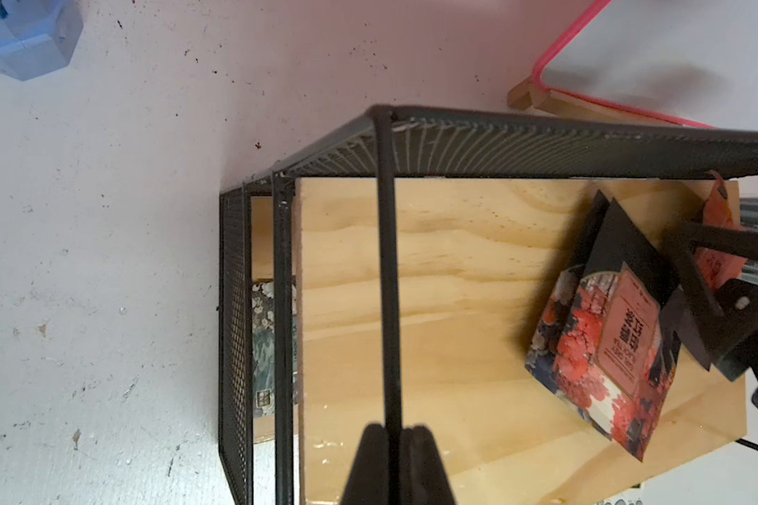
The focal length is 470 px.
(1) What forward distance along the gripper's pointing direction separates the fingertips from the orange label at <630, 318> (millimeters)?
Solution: 118
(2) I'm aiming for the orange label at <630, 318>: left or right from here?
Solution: right
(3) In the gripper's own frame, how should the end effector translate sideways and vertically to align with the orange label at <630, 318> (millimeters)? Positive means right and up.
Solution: (119, -72)
